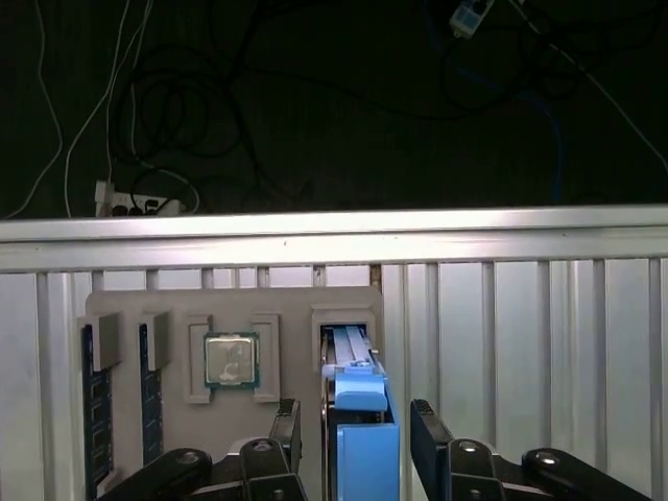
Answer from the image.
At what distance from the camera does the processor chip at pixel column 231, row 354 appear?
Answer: The camera is 27.3 cm from the processor chip at pixel column 231, row 354.
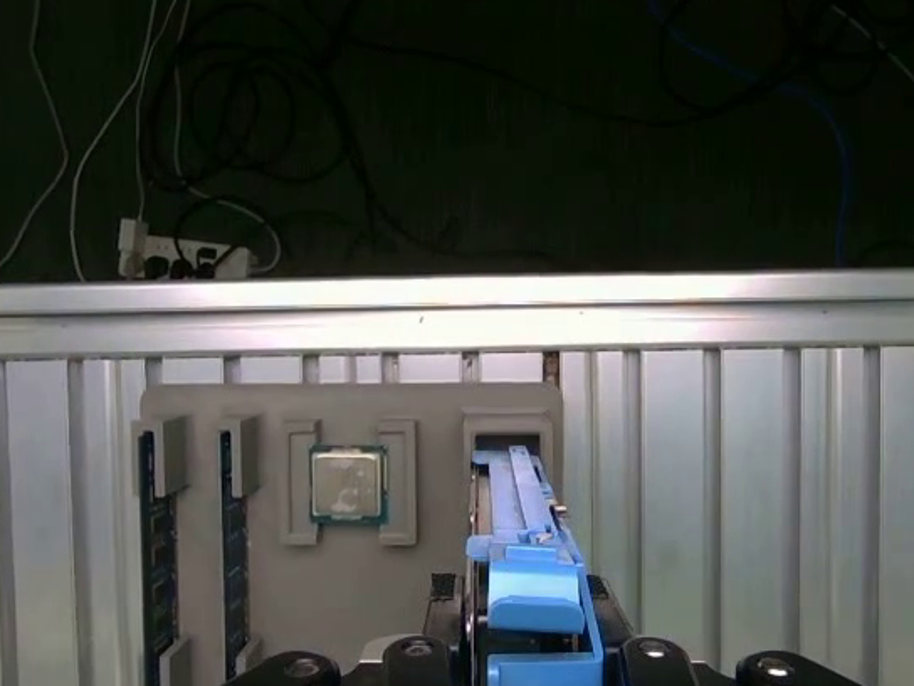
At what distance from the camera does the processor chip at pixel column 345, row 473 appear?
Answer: The camera is 31.2 cm from the processor chip at pixel column 345, row 473.
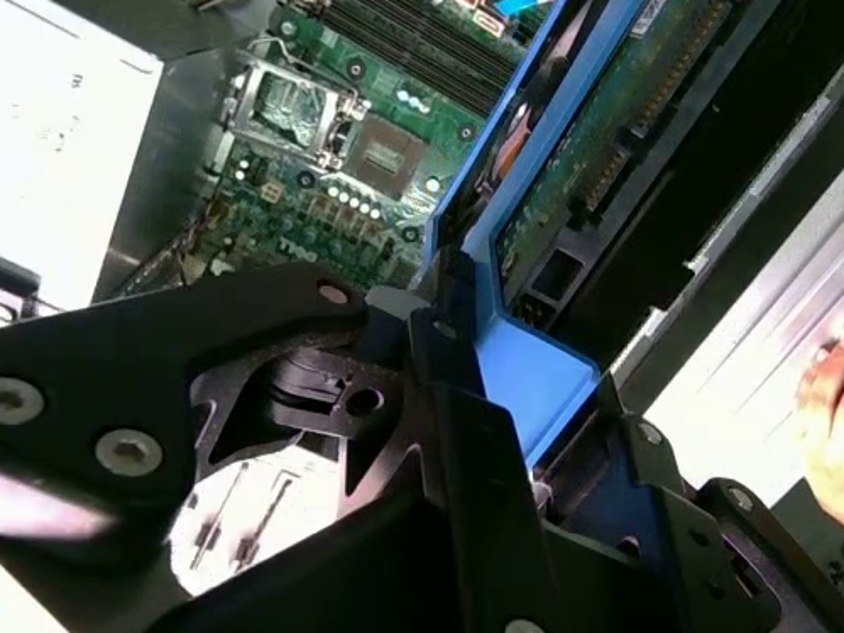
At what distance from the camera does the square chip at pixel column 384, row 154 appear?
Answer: The camera is 41.6 cm from the square chip at pixel column 384, row 154.
